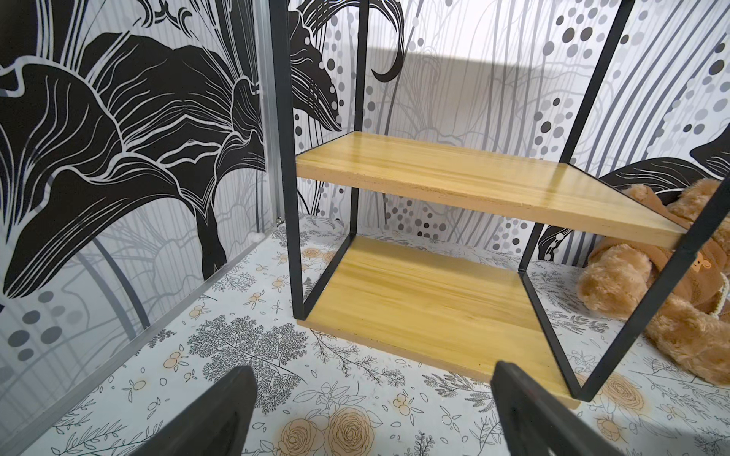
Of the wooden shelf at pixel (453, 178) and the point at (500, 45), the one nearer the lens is the wooden shelf at pixel (453, 178).
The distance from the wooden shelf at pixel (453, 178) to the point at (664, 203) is eighteen inches.
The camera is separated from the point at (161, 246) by thirteen inches.
